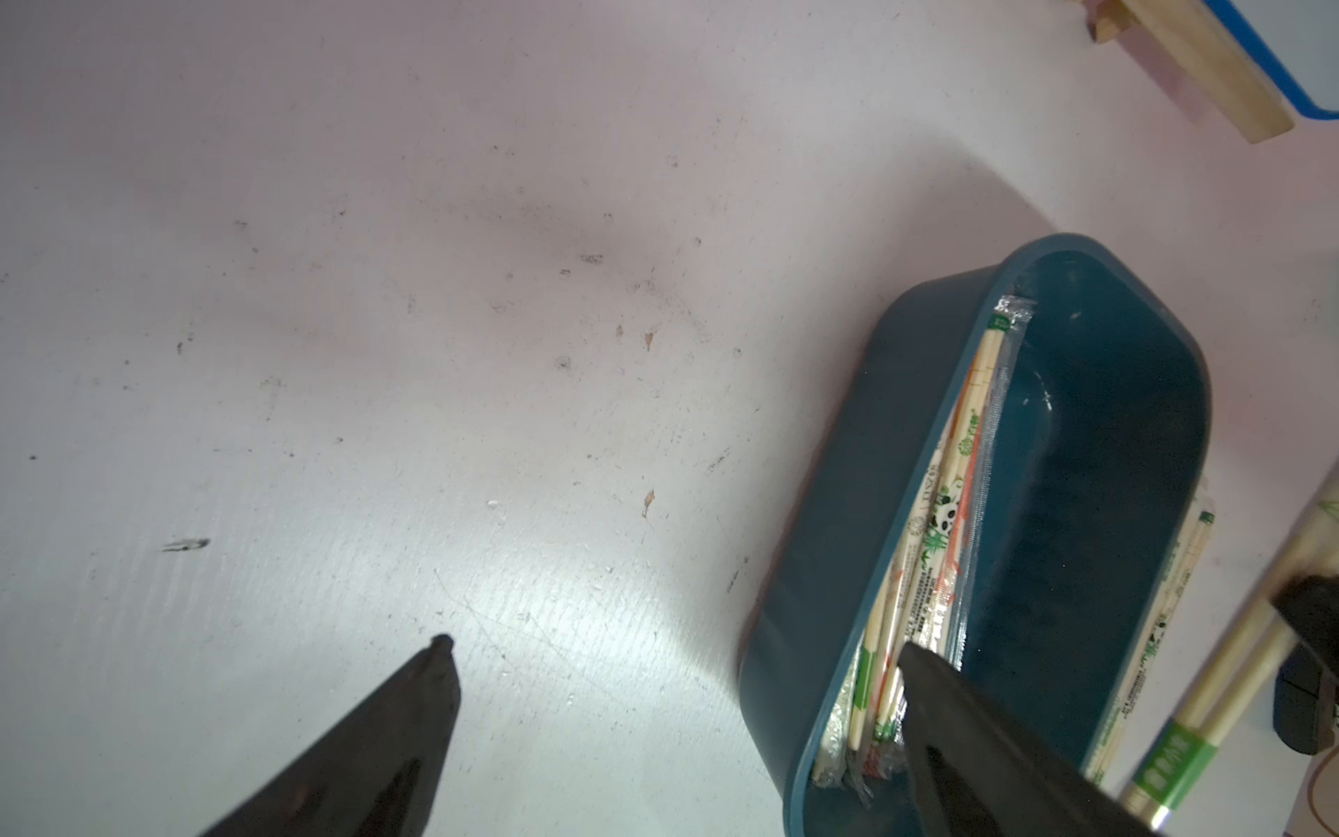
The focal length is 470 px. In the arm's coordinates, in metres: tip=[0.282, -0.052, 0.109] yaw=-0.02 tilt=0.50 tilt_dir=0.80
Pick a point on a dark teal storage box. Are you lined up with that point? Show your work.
Dark teal storage box: pixel (1104, 423)
Going straight down, the gripper lands at: (585, 522)
Gap right in the picture ≈ 0.265 m
Gap up in the picture ≈ 0.028 m
Picture right, in the arm's axes = (cos(yaw), sin(yaw)) = (cos(-0.02), sin(-0.02)) = (1.000, -0.020)
Picture up, in the arm's axes = (-sin(yaw), cos(yaw)) = (0.020, 1.000)
Move = gap right × picture right + gap up × picture up = 0.265 × (1.000, -0.020) + 0.028 × (0.020, 1.000) = (0.266, 0.023) m
Target = tip + move = (0.282, -0.052) + (0.266, 0.023) = (0.548, -0.029) m
Distance to move = √(0.266² + 0.023²) = 0.267 m
Lined up (within 0.02 m)? 0.267 ≥ 0.02, so no
